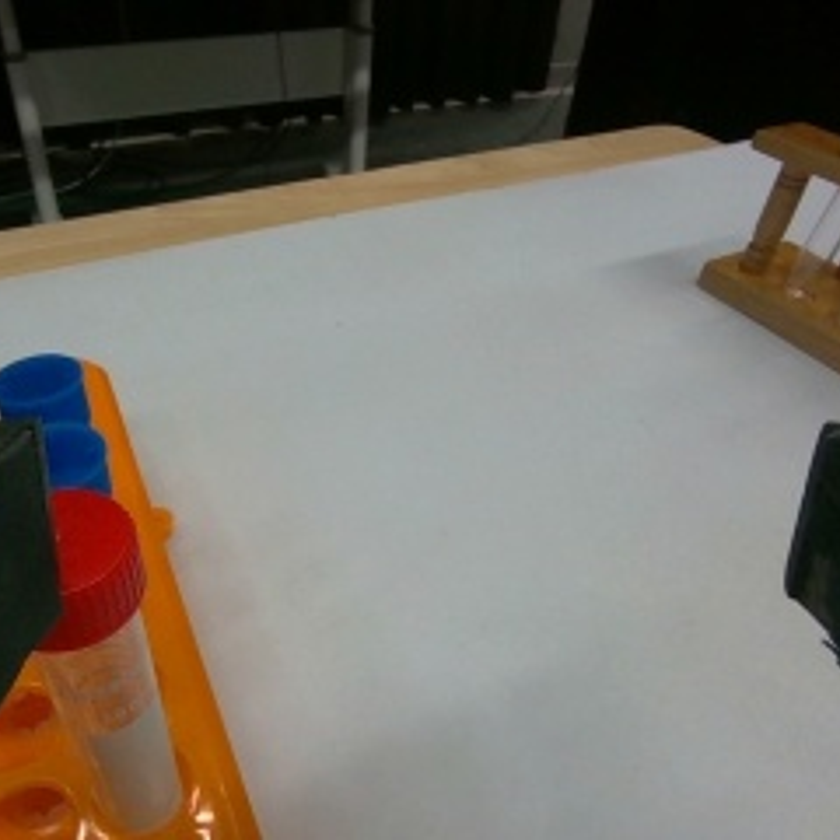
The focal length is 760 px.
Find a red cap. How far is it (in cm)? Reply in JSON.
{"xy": [89, 516], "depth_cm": 10.6}
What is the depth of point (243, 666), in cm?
22.5
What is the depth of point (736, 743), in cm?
21.3
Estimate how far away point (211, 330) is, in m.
0.361
